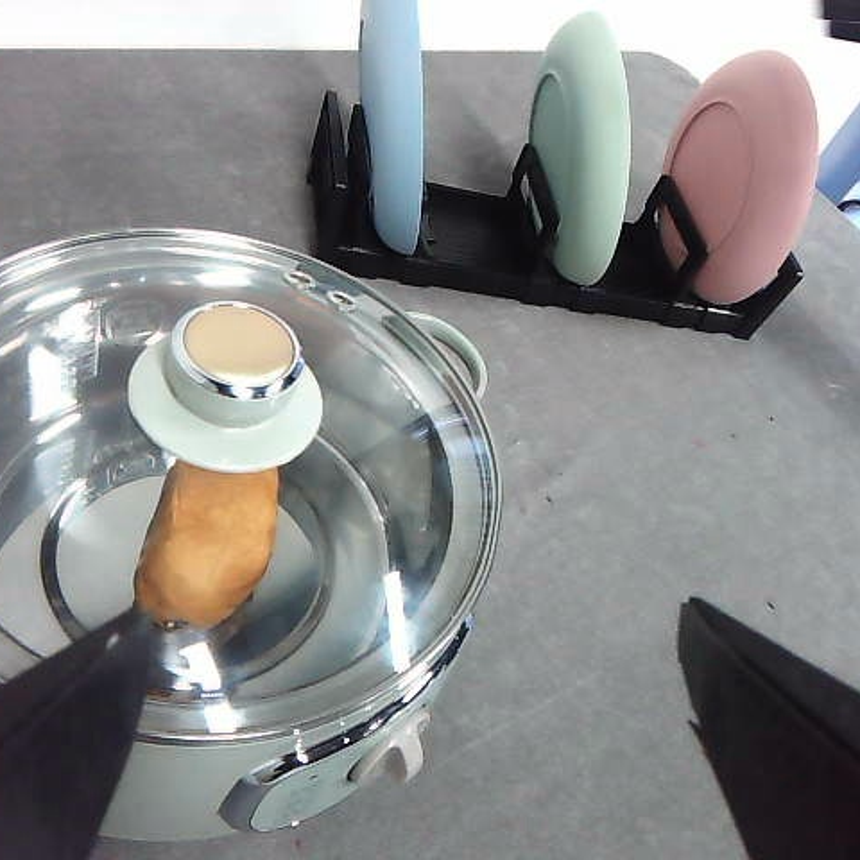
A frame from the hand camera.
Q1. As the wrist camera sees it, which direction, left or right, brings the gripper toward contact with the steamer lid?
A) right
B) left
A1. B)

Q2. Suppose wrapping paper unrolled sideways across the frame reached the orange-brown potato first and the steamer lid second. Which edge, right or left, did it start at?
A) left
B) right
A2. B)

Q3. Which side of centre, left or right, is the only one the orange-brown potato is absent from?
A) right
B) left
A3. A)

